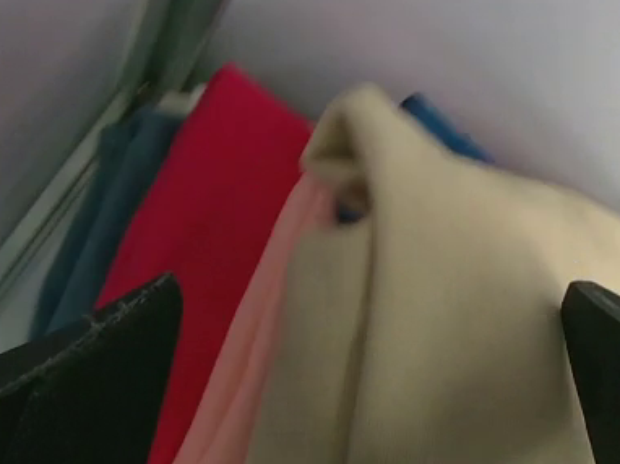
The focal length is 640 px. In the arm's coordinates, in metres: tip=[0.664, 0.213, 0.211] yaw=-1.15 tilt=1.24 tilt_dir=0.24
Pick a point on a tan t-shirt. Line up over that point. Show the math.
Tan t-shirt: at (473, 390)
Going straight down, the gripper lands at: (378, 292)
Gap right in the picture ≈ 0.013 m
Gap up in the picture ≈ -0.023 m
Picture right, in the arm's axes = (cos(yaw), sin(yaw)) = (cos(-1.15), sin(-1.15)) = (0.408, -0.913)
Picture up, in the arm's axes = (-sin(yaw), cos(yaw)) = (0.913, 0.408)
Move = gap right × picture right + gap up × picture up = 0.013 × (0.408, -0.913) + (-0.023) × (0.913, 0.408) = (-0.016, -0.021) m
New position = tip + move = (0.664, 0.213) + (-0.016, -0.021) = (0.648, 0.192) m
Distance to move = √((-0.016)² + (-0.021)²) = 0.026 m
Lined up before the move (within 0.02 m)? 0.026 ≥ 0.02, so no
